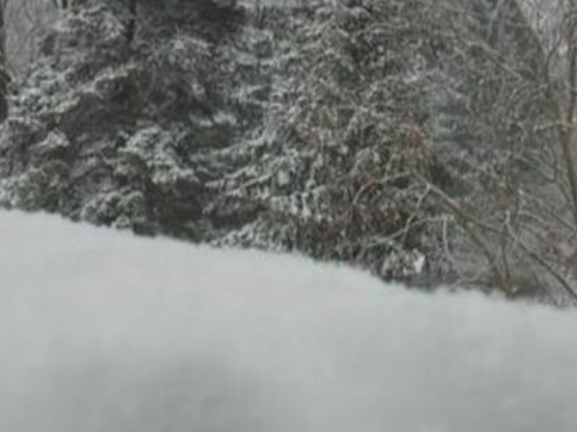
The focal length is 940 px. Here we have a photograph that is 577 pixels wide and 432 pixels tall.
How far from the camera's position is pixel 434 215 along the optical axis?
1095 cm

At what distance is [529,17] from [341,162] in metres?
3.30

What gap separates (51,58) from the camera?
15.6 meters

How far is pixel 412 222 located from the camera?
1032 cm

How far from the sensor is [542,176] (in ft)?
39.5

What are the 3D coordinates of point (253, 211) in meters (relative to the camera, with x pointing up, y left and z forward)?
(0.08, 0.52, 14.27)

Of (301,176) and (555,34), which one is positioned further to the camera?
(301,176)

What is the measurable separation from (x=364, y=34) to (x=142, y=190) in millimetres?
4107

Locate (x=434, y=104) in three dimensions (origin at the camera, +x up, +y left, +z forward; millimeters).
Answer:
(1478, -1936, 12279)

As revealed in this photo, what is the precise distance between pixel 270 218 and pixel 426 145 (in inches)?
150

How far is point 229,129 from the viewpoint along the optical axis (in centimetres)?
1524

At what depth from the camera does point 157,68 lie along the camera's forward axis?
48.0 feet

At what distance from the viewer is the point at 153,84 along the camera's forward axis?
48.7ft

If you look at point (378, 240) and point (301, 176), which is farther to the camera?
point (301, 176)

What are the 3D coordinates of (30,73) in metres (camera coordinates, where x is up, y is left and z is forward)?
(2.33, 4.19, 15.60)

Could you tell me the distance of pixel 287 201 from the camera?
43.7 feet

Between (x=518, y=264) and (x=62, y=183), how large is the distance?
7500 mm

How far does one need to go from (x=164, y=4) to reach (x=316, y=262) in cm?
1436

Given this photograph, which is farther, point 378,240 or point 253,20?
point 253,20

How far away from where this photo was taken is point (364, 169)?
36.0 feet

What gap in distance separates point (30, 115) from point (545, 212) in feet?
26.9
